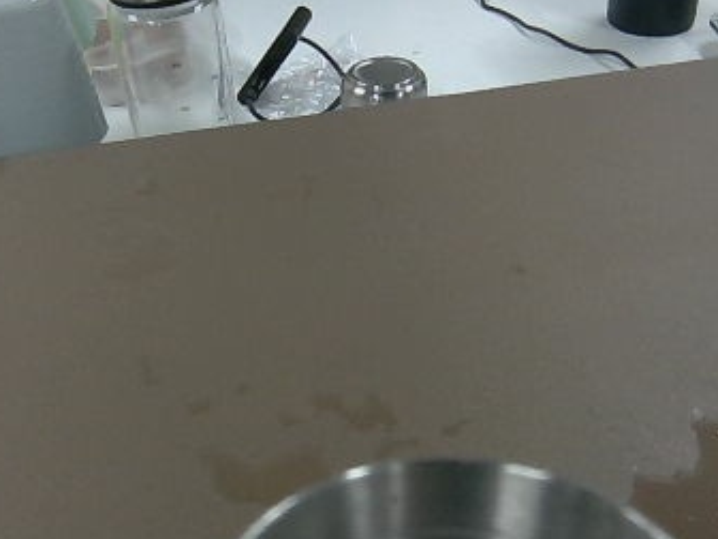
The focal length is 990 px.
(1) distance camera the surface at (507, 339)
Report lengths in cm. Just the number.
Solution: 34.7
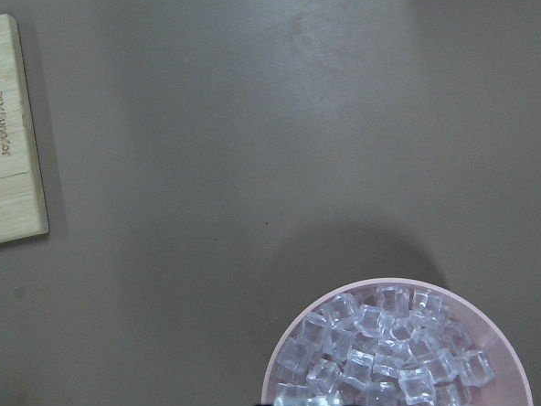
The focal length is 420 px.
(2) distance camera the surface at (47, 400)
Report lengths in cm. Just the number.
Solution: 43.8
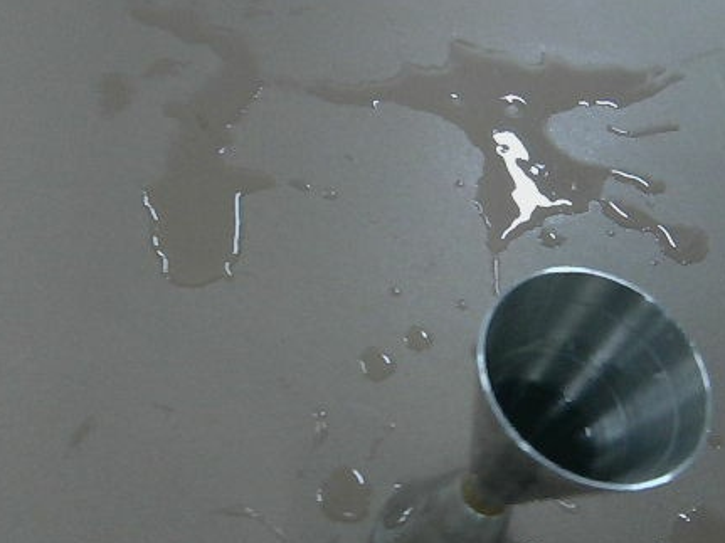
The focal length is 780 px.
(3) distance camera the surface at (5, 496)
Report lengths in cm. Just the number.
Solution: 22.6
